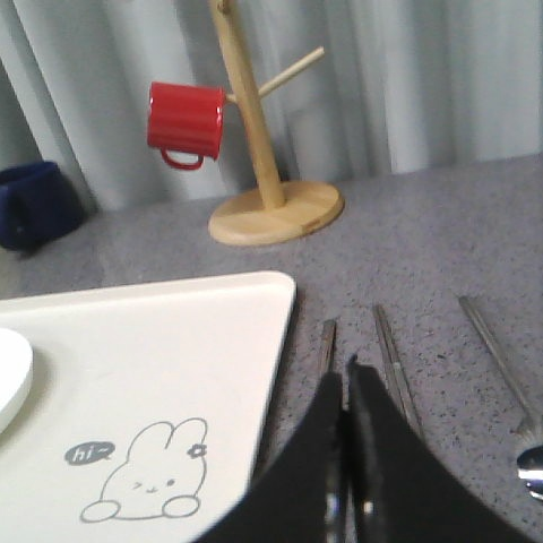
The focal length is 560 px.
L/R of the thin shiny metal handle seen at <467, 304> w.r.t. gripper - Right
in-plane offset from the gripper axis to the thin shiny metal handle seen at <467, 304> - Right by 9.0 centimeters, down by 10.6 centimeters
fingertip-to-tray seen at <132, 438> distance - 28.0 centimeters
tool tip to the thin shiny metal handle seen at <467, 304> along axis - 27.7 centimeters
